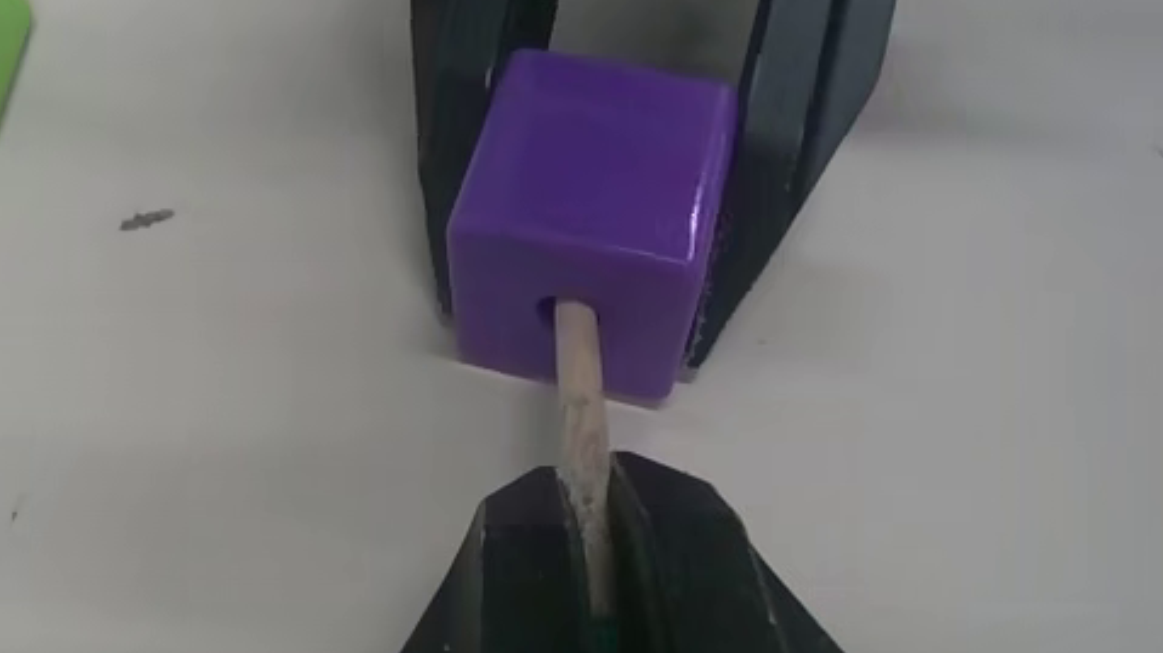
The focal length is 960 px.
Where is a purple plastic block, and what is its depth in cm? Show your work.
Location: (588, 200)
Opposite edges: (459, 197), (709, 248)
Size in pixels = √((709 − 459)² + (248 − 197)²) = 255 px
Actual size ≈ 2.7 cm
Depth = focal length × actual size ÷ size in pixels = 960 × 2.7 ÷ 255 = 10.2 cm
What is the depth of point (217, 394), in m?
0.117
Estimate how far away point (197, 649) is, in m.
0.102
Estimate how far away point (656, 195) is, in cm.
10.1
